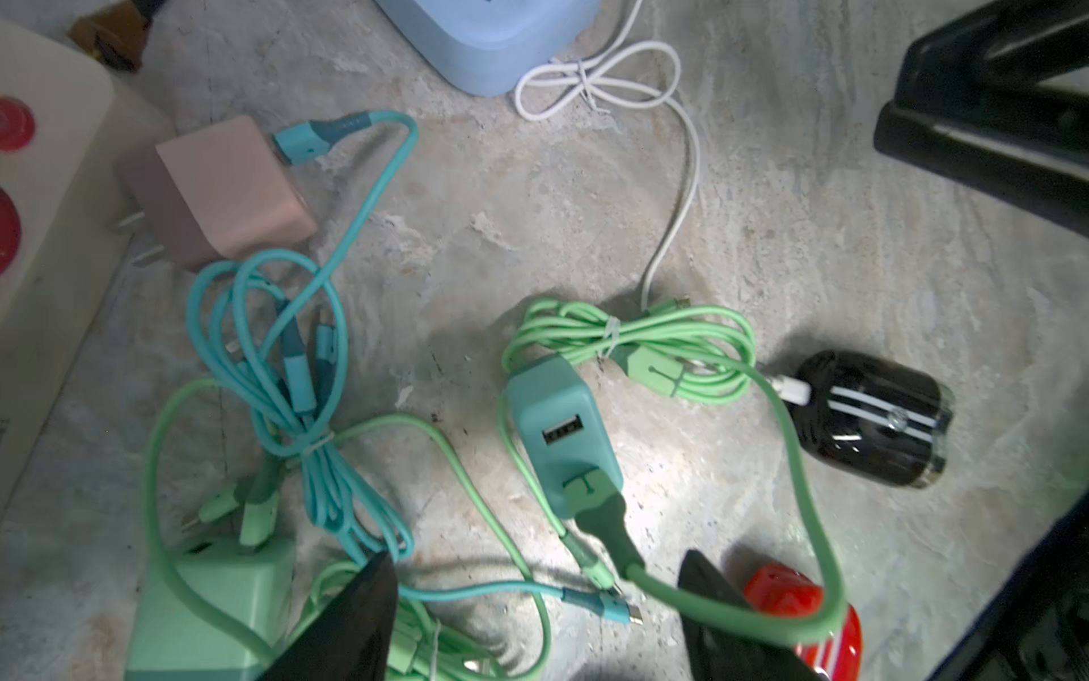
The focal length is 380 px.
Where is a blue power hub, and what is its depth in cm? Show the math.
Position in the image: (550, 398)
Opposite edges: (526, 450), (601, 419)
Span in the image = sqrt((601 - 526)^2 + (450 - 419)^2) = 81 px
Real span: about 2.8 cm
Distance = focal length * real span / span in the image = 380 * 2.8 / 81 = 13.1 cm
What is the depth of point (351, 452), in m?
0.163
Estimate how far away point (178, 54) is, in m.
0.158
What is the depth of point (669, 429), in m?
0.190
